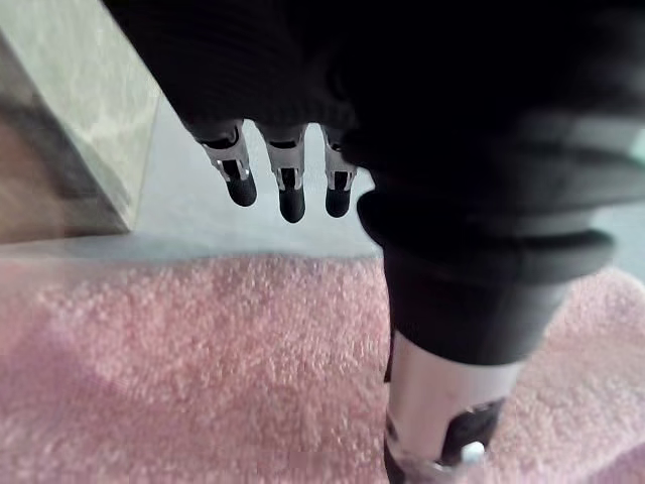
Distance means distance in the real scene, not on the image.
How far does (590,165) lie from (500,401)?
58mm

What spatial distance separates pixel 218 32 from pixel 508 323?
3.52 inches

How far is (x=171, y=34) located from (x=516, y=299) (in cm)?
9.3

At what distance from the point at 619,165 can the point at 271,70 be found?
0.070m

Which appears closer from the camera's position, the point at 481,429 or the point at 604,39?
the point at 604,39

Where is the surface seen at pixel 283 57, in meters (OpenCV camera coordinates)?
(-0.010, -0.042, 0.066)

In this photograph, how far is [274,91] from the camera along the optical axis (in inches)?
2.73

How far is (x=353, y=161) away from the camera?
2.76 inches

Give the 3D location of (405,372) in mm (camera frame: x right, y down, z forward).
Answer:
(20, 32, 81)

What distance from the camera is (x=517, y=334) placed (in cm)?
6.8

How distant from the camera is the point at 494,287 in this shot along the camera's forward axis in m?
0.063

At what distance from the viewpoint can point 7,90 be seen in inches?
4.72

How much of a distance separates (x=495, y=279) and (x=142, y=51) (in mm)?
94

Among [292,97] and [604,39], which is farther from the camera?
[292,97]

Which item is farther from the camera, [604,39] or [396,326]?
[396,326]

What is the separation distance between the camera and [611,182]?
0.180 ft

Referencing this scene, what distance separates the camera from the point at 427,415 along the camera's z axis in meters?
0.081

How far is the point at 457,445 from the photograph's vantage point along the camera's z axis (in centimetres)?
8.2

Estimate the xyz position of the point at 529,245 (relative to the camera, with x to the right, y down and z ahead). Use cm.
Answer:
(3.9, -0.1, 5.9)

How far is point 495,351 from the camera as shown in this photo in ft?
0.228
